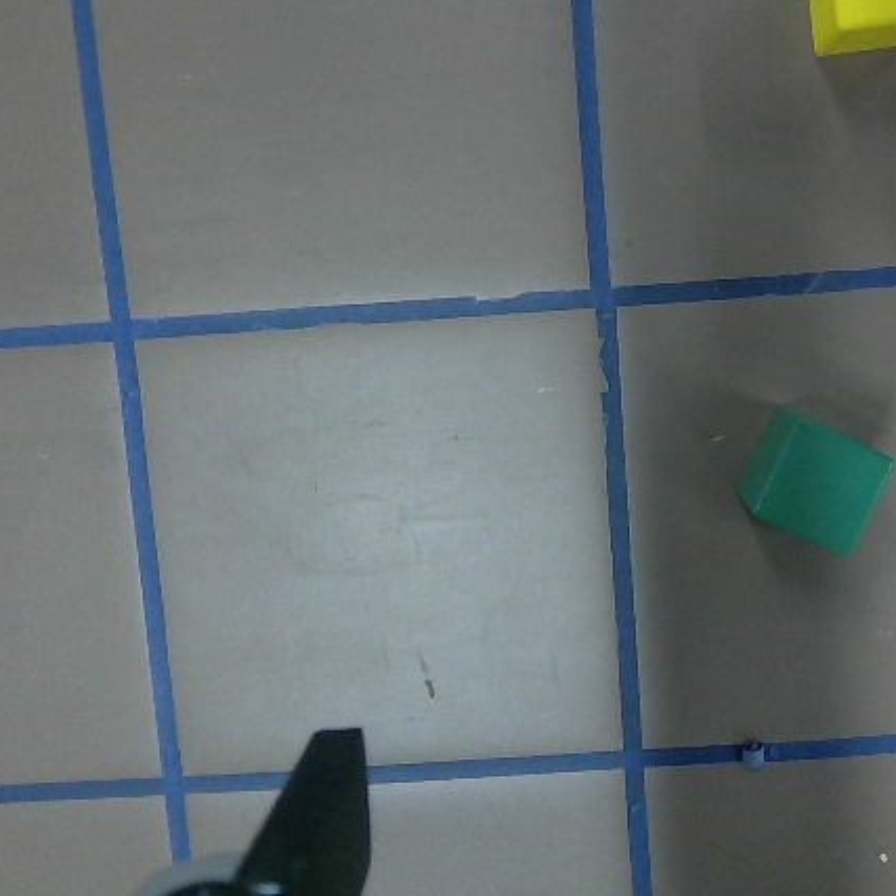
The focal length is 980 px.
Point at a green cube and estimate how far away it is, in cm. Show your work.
Pixel: (815, 485)
Opposite edges: (756, 456), (872, 510)
Apparent size = √((872 - 756)² + (510 - 456)²) = 128 px
Actual size ≈ 5.8 cm
Depth = focal length · actual size / apparent size = 980 · 5.8 / 128 = 44.4 cm
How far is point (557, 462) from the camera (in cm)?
48.6
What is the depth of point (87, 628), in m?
0.501
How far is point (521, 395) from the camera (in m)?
0.481
